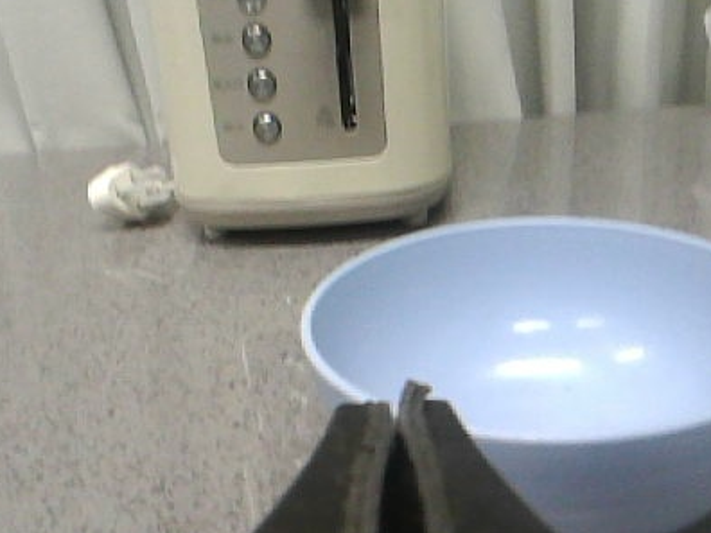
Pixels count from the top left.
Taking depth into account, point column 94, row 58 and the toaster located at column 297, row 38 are 31.5 centimetres apart.
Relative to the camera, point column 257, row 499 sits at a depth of 26.4 centimetres.
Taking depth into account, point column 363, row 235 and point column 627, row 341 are 19.9 centimetres apart.
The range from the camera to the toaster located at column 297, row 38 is 41.1 centimetres.
